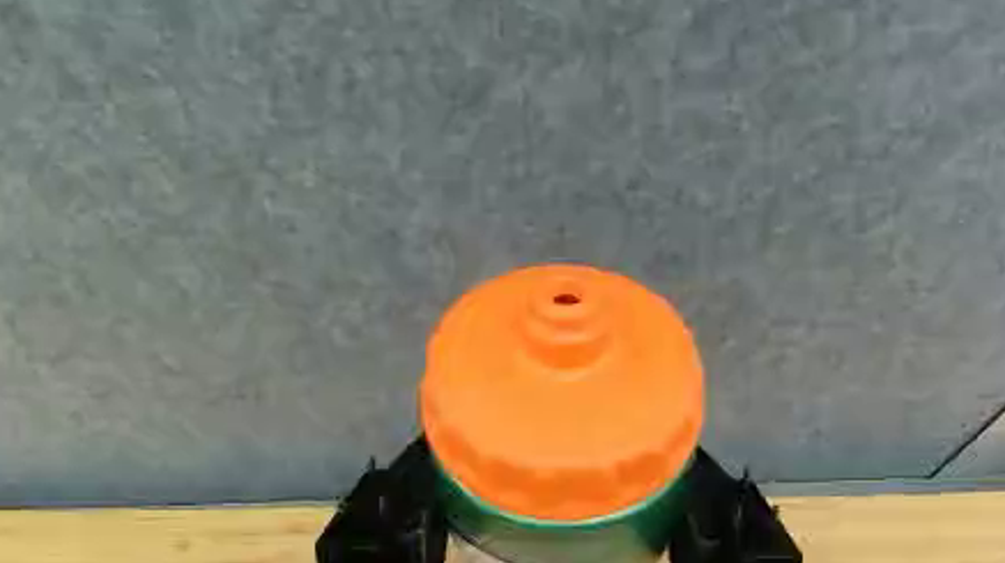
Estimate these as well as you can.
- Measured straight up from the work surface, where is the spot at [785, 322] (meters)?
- Around 0.135 m
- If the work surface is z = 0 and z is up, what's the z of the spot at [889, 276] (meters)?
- Around 0.165 m
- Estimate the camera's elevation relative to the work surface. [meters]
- Around 0.335 m
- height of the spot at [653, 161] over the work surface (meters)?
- Around 0.224 m
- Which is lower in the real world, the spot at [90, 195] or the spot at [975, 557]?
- The spot at [975, 557]
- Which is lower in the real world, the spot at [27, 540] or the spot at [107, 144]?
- The spot at [27, 540]
